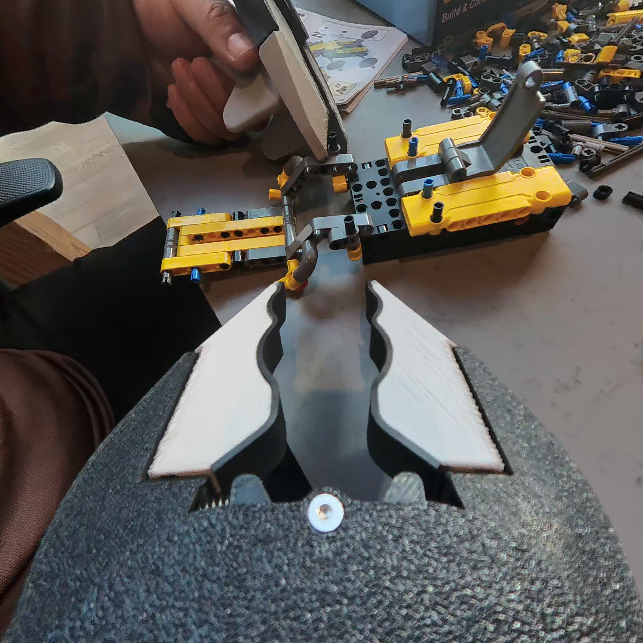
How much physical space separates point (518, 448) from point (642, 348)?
12.1 centimetres

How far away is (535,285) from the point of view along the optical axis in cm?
15.5

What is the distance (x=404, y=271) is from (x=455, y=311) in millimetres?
36

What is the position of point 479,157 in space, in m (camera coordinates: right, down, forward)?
(0.080, -0.083, 0.152)

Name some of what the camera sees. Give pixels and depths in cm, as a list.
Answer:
- chair armrest (2, 188): 31.9 cm

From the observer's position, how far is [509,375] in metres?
0.139

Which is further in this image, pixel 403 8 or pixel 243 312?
pixel 403 8

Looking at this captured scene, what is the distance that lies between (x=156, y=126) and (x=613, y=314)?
32.8 centimetres

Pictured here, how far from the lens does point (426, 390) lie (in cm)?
8.0

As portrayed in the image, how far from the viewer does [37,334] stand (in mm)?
324

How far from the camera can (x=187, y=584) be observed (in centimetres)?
4.5

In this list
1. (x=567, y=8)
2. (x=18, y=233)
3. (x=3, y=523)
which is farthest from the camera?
(x=18, y=233)

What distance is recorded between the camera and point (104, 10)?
19.6 centimetres

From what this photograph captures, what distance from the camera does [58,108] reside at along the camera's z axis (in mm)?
231

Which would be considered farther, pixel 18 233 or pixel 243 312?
pixel 18 233

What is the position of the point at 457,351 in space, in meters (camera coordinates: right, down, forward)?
(0.042, 0.009, 0.093)

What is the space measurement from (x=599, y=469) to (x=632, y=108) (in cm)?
22.3

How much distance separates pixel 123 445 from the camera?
0.067 meters
